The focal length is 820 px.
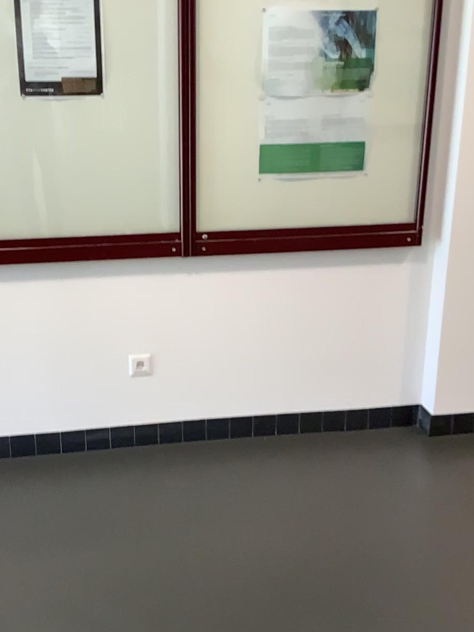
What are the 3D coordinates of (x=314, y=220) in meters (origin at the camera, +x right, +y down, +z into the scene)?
(0.29, -0.36, 3.15)

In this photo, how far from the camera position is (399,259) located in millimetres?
3310

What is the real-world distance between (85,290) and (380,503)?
1318 millimetres

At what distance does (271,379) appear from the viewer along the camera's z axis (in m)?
3.35

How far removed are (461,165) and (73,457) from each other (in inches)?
73.1

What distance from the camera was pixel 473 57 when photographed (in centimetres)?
301

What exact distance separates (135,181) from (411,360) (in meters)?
1.37

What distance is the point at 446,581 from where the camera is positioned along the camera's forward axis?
2539 millimetres

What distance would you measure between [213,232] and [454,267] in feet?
3.10

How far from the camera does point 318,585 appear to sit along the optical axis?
8.18 feet

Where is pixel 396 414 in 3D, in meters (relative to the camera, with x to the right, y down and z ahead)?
(0.67, 0.41, 3.52)

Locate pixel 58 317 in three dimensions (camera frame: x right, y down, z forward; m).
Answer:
(-0.68, 0.01, 3.08)

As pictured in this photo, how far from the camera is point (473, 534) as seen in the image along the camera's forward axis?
9.13 ft

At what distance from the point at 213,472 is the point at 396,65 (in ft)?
5.44

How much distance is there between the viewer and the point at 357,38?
9.70ft

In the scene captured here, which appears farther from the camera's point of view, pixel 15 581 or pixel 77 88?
pixel 77 88

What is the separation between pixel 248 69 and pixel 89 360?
124 cm

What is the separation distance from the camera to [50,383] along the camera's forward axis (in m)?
3.15

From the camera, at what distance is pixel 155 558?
8.53 feet
